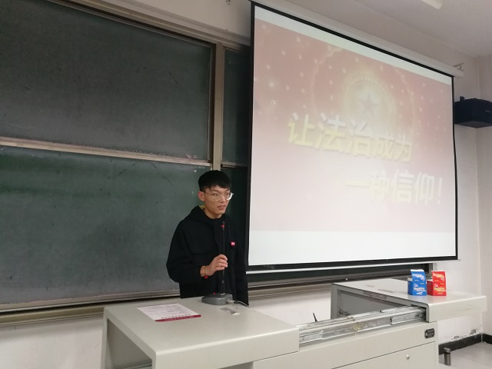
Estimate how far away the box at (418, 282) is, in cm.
238.9
